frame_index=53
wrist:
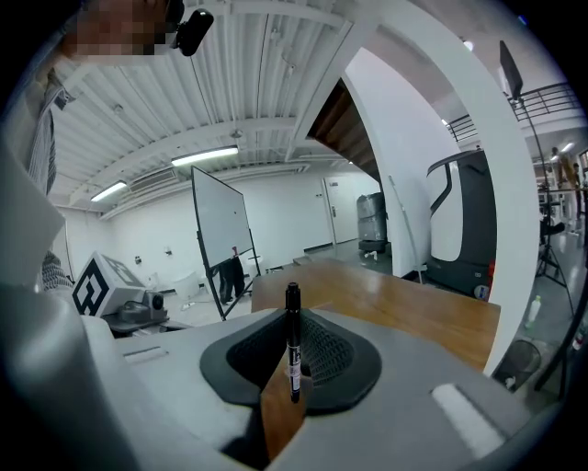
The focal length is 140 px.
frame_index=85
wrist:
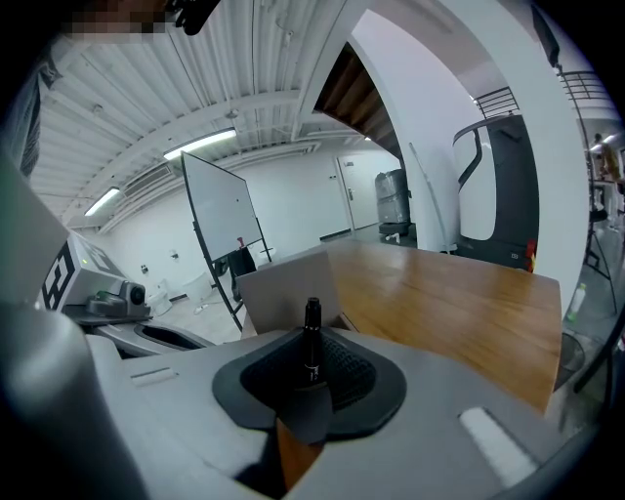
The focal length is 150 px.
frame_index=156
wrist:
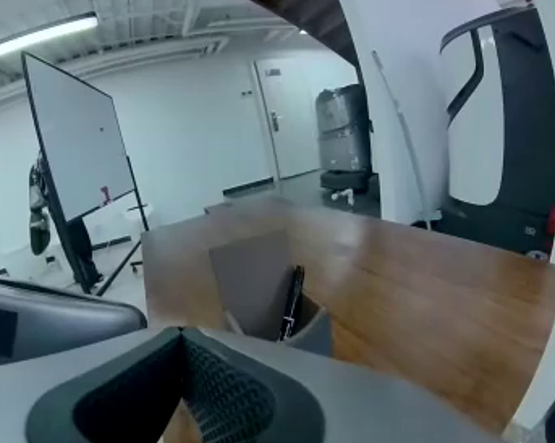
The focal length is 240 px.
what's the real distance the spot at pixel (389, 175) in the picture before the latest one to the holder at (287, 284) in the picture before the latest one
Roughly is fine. 2.6 meters
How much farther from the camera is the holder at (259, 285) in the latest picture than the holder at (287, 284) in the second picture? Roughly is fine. 0.1 meters
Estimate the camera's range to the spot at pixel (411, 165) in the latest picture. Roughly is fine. 1.2 meters
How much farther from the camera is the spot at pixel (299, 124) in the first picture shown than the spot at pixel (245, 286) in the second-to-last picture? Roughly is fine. 1.7 meters
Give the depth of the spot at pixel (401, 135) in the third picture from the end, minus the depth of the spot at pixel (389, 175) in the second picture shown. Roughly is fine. -1.0 meters
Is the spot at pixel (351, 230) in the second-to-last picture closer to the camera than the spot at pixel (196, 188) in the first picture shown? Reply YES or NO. NO
